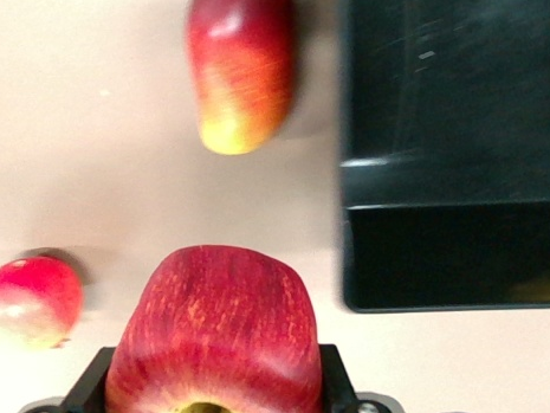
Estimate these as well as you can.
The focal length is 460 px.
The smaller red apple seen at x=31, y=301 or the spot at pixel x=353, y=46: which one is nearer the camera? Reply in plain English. The spot at pixel x=353, y=46 is closer.
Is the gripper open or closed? The gripper is open, with its fingers apart on either side of a red apple.
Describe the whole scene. A large red apple sits between black gripper fingers at the bottom of the view. A smaller round red fruit is at the left and a longer red and yellow fruit, like a mango, is at the top. A shiny black tray or container is on the right, all on a pale surface.
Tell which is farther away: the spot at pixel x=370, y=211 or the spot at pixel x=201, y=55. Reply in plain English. The spot at pixel x=370, y=211 is further away.
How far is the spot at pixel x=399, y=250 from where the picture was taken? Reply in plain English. Roughly 0.33 m from the viewpoint.
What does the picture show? A gripper is at a large red apple, with two other red and yellow fruits and a black tray nearby on a pale surface.
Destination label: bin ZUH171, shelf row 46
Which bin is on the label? Bin ZUH171
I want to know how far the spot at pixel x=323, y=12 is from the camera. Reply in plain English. The spot at pixel x=323, y=12 sits about 0.28 m away.
